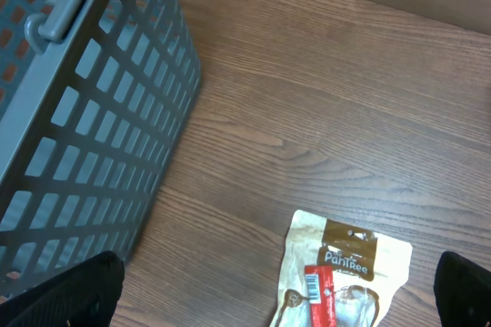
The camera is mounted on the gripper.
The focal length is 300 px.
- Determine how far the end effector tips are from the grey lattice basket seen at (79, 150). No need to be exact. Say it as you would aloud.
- One hundred ninety-two millimetres.
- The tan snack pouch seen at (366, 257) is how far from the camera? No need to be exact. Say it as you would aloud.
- Three hundred sixty-eight millimetres.
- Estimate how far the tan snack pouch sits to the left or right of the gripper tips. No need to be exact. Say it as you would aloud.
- One hundred sixteen millimetres to the right.
